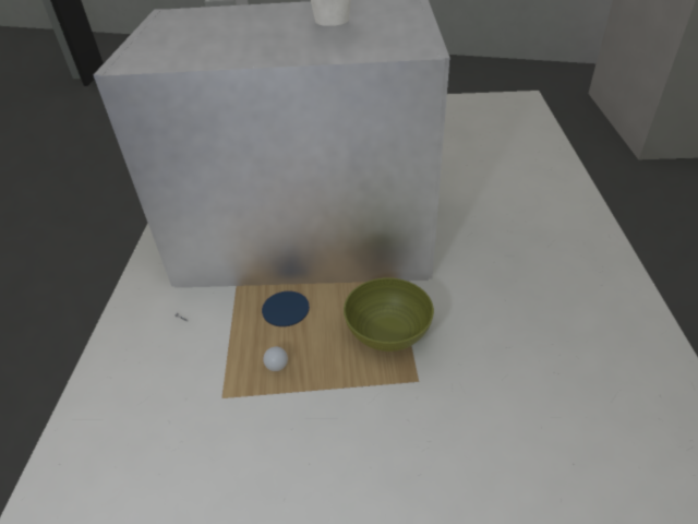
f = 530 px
**Quick one: depth of the coaster seen at (285,308) in mm?**
980 mm

**Does the camera see the spot at pixel (262,345) from a shorter distance than the spot at pixel (601,142)?**
yep

**What is the direct line distance between the bowl seen at (388,313) and the ball seen at (275,358) in mm?**
225 mm

**Compute the depth of the bowl seen at (388,313) in camera coordinates. I need it in mm.**
955 mm

**Depth-wise, the spot at pixel (193,282) or the ball seen at (275,358): which comes first?**
the ball seen at (275,358)

**Which is nearer to the camera, would you say: the spot at pixel (124,253) or the spot at pixel (578,396)?**
the spot at pixel (578,396)

**In terms of depth, which comes first from the camera: the spot at pixel (695,396) or the spot at pixel (49,260)?**
the spot at pixel (695,396)

